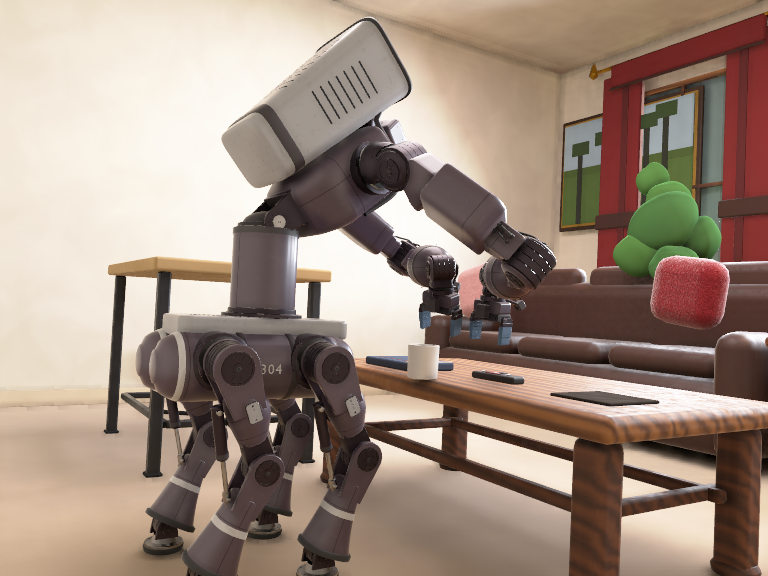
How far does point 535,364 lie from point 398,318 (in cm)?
139.3

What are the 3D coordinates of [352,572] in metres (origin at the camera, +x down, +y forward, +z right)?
(0.680, 1.572, -0.075)

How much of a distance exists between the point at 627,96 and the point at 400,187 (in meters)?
4.226

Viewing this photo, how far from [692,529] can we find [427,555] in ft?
2.951

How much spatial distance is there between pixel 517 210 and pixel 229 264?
3.635m

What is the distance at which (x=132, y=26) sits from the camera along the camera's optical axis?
3944mm

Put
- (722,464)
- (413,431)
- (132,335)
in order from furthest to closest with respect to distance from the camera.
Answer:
(132,335) > (413,431) > (722,464)

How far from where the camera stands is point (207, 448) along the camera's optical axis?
1704 mm

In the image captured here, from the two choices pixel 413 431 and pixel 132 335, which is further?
pixel 132 335

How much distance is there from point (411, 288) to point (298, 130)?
351.7cm

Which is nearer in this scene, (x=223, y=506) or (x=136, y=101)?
(x=223, y=506)

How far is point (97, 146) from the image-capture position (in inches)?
151.18

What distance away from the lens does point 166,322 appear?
153.6 centimetres

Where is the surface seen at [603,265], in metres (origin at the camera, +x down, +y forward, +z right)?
(-0.179, 5.226, 1.744)

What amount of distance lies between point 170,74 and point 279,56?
0.763 m

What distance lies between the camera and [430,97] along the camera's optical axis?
5.111 m

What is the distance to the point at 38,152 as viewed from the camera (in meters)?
3.678

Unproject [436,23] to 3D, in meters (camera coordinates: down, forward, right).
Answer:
(-1.992, 4.953, 0.395)

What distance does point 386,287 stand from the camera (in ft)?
16.054

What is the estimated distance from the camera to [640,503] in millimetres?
1540

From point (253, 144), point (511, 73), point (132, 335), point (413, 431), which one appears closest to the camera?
point (253, 144)

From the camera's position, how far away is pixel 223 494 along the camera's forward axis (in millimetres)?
1386

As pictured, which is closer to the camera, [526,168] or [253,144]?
[253,144]
